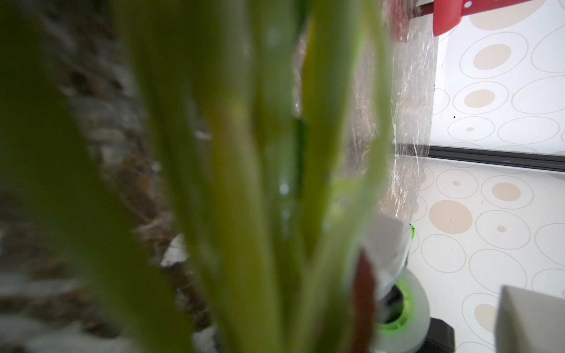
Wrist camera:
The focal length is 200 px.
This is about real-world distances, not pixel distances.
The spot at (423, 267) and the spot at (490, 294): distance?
0.142 meters.
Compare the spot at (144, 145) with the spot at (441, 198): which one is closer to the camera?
The spot at (144, 145).
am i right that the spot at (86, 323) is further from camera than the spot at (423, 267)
No.
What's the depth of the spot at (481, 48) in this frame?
0.436 meters.
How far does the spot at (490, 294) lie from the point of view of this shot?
0.500 meters.
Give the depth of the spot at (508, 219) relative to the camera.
0.550 meters.
